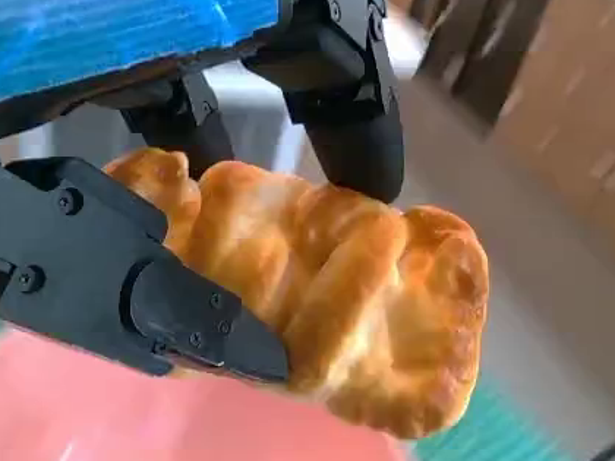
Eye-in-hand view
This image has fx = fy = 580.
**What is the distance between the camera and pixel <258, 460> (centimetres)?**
30.5 centimetres

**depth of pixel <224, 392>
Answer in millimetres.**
309 millimetres

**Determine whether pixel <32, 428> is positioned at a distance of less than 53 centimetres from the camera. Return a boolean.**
True

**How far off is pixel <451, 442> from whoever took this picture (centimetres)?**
39.6 centimetres

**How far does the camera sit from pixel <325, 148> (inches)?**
6.2 inches

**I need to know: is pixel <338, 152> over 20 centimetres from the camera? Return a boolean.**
False

